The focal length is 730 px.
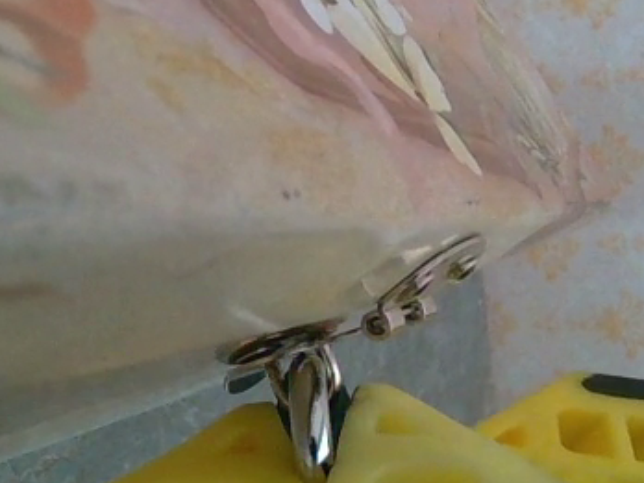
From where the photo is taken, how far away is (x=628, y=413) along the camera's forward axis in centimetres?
15.2

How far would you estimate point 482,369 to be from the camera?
58.2 cm

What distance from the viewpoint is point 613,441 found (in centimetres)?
14.7

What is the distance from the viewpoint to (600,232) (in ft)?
2.097

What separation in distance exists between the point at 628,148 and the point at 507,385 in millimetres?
245

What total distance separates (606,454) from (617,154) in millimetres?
527

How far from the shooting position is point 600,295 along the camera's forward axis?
0.649 metres

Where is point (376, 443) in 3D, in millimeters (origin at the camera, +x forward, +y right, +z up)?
(76, 6, -20)

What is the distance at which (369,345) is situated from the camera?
0.404 m

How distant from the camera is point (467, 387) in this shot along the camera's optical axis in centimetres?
55.1

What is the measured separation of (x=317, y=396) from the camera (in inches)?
3.20

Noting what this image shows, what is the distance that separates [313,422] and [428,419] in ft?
0.044

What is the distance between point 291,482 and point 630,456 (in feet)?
0.320

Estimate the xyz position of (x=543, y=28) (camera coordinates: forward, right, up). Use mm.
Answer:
(629, 196, 188)

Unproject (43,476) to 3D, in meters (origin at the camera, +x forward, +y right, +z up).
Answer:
(0.213, -0.079, -0.066)

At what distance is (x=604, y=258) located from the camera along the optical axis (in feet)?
2.104
